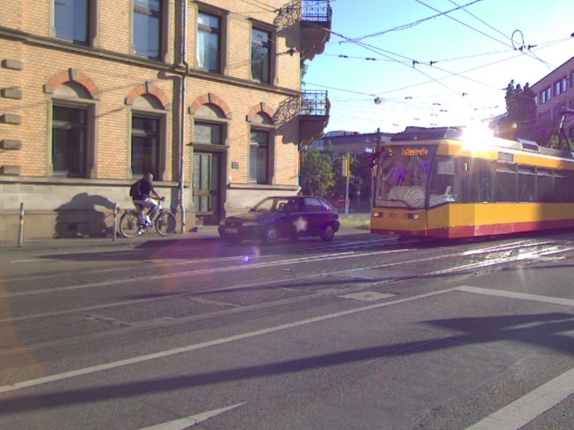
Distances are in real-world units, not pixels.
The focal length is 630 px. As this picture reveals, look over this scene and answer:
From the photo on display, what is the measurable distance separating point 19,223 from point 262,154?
9160 mm

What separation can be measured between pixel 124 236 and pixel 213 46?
25.1 ft

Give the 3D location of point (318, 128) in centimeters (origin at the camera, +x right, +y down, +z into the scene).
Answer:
(135, -349, 2627)

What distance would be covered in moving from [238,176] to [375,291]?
45.7 ft

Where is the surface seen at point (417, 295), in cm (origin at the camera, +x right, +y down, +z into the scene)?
(184, 108, 861)

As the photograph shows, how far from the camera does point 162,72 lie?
64.7ft

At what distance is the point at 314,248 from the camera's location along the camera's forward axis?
1526cm

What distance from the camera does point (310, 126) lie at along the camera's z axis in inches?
957

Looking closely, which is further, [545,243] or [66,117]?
[66,117]

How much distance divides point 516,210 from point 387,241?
19.7 feet

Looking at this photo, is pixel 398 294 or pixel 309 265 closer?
pixel 398 294

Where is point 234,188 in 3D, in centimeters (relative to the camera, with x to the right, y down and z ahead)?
(-177, -88, 2201)

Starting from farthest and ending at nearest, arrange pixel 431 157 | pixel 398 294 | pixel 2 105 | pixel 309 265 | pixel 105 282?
pixel 431 157 → pixel 2 105 → pixel 309 265 → pixel 105 282 → pixel 398 294

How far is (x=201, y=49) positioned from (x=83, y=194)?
20.4 ft

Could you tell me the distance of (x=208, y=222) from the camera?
21.1 m

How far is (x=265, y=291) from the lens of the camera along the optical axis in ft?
28.8

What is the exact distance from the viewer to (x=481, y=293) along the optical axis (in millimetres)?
8598

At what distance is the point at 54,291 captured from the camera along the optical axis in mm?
8979

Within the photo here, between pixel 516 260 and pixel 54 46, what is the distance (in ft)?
42.3

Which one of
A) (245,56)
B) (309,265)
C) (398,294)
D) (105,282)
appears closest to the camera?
(398,294)

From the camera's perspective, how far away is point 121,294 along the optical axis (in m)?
8.76

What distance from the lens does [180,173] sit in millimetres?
20406

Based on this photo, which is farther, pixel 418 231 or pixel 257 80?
pixel 257 80
